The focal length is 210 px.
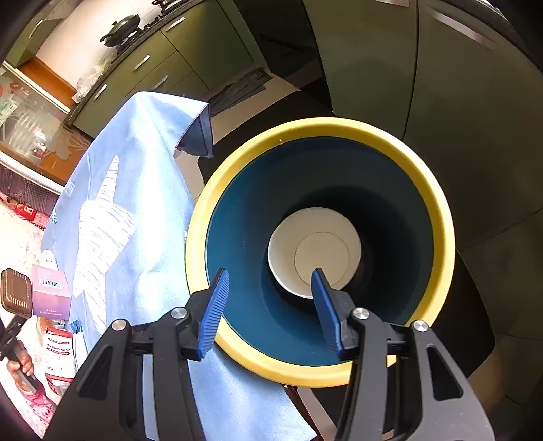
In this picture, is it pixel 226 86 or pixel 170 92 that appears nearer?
pixel 170 92

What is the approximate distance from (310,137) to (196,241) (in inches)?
5.98

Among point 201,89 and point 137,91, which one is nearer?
point 137,91

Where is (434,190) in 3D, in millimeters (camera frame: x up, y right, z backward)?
(25, 129, -123)

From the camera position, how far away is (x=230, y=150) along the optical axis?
112.5cm

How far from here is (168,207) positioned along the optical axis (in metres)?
0.190

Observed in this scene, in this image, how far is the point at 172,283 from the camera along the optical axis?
16.0 cm

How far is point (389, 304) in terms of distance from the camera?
0.166 meters

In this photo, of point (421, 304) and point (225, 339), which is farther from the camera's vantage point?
point (225, 339)

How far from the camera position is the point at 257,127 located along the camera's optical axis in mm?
1106

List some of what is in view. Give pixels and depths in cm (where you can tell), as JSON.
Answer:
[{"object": "cloth-covered table", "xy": [135, 203], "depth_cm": 17.6}, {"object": "brown tray", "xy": [15, 293]}, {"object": "white paper cup", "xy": [313, 251]}]

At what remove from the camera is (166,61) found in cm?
94.6

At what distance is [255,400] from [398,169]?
0.235 m

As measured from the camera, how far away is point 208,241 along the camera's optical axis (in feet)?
0.671

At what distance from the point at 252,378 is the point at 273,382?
0.061 ft

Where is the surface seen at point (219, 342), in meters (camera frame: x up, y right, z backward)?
(-0.099, -0.040, -0.149)

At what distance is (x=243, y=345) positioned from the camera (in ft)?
0.482

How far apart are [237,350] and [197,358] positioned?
0.097 m
